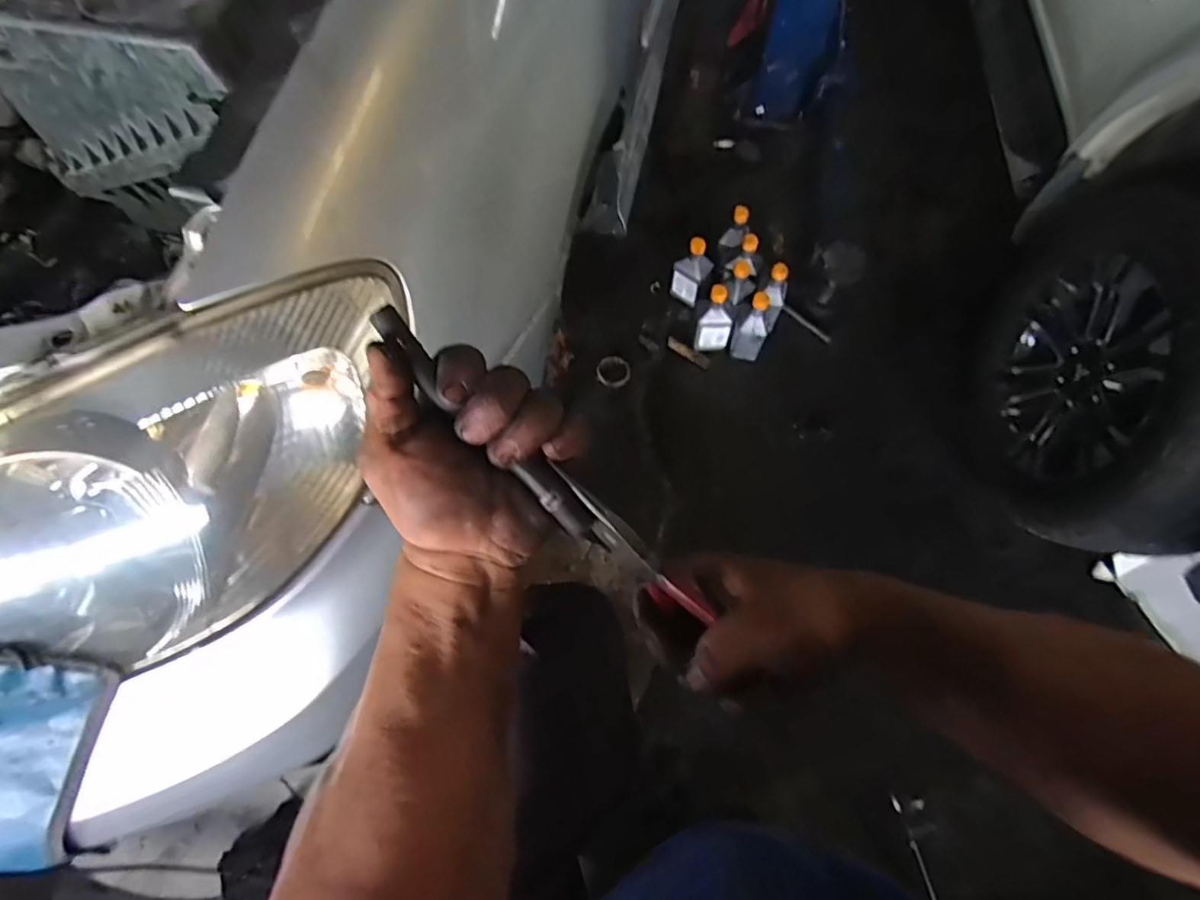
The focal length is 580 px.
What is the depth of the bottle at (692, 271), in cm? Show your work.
Endpoints: (706, 241), (677, 300)
Real size ≈ 19.2 cm
Apparent size = √((706 − 677)² + (300 − 241)²) = 66 px
Distance from the camera = focal length × real size ÷ apparent size = 580 × 19.2 ÷ 66 = 168.7 cm
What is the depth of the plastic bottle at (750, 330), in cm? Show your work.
Endpoints: (767, 295), (735, 359)
Real size ≈ 20.3 cm
Apparent size = √((767 − 735)² + (359 − 295)²) = 72 px
Distance from the camera = focal length × real size ÷ apparent size = 580 × 20.3 ÷ 72 = 163.5 cm
